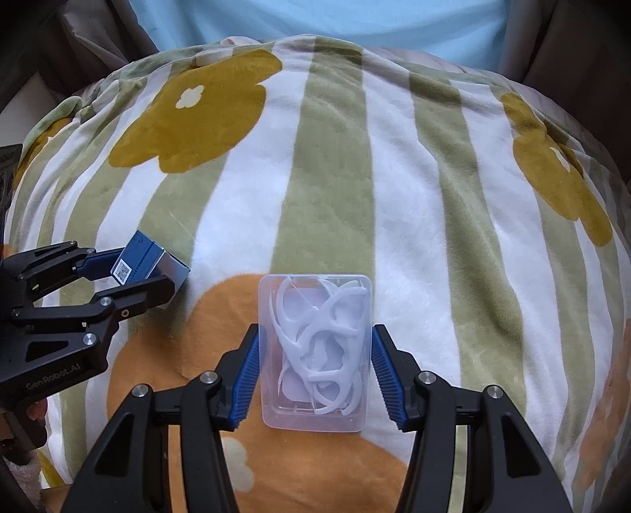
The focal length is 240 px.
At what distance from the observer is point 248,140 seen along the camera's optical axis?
0.21m

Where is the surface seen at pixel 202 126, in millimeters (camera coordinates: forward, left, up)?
(223, 132, 167)

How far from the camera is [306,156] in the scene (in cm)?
20.1

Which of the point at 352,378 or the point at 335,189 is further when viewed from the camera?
the point at 335,189

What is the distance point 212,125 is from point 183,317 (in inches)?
8.22

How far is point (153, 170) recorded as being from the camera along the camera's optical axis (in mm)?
210

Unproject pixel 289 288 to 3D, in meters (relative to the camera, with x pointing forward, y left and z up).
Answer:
(0.128, 0.014, -0.010)

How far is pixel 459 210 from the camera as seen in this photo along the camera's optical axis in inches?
7.14

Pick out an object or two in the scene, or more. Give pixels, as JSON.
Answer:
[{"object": "light blue cloth", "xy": [315, 20]}]

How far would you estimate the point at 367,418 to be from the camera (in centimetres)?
13.6

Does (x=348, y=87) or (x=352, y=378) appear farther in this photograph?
(x=348, y=87)

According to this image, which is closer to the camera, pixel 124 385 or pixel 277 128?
pixel 124 385

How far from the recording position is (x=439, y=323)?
0.16 metres

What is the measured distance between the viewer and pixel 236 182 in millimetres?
194

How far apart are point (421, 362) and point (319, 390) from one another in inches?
2.91

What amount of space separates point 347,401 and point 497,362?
0.12 m

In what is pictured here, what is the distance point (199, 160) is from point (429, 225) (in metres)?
0.23

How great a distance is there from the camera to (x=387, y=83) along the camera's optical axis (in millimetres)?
255
